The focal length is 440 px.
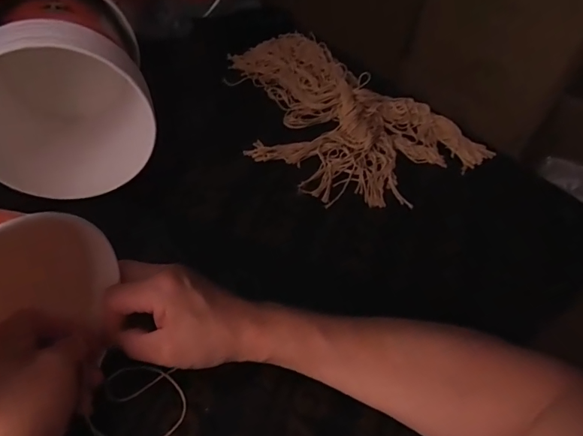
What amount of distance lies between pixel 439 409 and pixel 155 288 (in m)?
0.211

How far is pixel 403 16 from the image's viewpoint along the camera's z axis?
1.435 metres

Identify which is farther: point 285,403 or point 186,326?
point 285,403

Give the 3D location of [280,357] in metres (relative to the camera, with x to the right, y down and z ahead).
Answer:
(-0.008, 0.102, 0.321)

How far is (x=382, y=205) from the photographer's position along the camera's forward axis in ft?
1.593

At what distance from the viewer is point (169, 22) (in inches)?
26.46

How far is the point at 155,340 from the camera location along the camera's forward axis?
307 mm

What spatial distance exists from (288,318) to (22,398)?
0.175 m

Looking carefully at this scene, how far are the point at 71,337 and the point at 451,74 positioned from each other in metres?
1.341

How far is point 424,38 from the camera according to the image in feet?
4.504

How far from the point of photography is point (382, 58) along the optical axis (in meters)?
1.571

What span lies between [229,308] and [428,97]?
1379 millimetres

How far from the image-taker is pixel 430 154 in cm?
54.0

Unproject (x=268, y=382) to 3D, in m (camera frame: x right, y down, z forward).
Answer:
(-0.018, 0.128, 0.344)

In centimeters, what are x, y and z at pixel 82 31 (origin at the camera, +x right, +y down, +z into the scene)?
(-18.7, -16.7, 38.3)

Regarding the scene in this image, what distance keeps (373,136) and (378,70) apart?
1.163 metres

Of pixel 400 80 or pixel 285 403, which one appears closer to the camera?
pixel 285 403

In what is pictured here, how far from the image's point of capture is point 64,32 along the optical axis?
37.6 cm

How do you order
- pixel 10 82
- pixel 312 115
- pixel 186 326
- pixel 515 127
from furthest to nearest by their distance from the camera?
pixel 515 127
pixel 312 115
pixel 10 82
pixel 186 326

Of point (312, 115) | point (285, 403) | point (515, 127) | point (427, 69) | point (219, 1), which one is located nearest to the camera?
point (285, 403)

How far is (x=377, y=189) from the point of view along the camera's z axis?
0.501m

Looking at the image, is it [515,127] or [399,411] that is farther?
[515,127]

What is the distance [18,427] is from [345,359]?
0.671 feet
